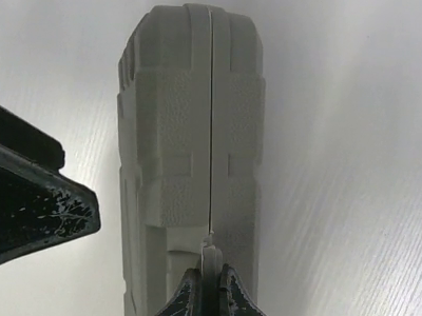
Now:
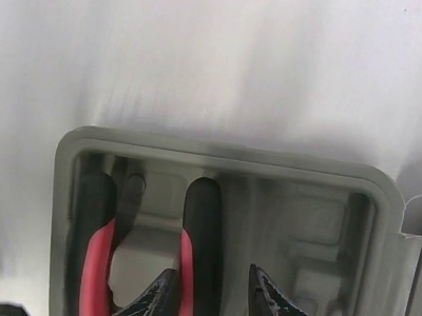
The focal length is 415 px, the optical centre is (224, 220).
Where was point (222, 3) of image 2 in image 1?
out of view
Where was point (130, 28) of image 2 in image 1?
out of view
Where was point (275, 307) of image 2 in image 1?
on the gripper
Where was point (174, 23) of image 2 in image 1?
out of view
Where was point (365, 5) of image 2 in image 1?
out of view
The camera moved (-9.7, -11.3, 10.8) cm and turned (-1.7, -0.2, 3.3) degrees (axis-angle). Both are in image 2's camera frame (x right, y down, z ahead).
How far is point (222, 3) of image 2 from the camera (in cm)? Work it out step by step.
Match in image 1: out of view, so can't triangulate
Depth ~ 14.7 cm
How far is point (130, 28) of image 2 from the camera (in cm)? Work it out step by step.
Match in image 1: out of view, so can't triangulate
Depth ~ 15.6 cm
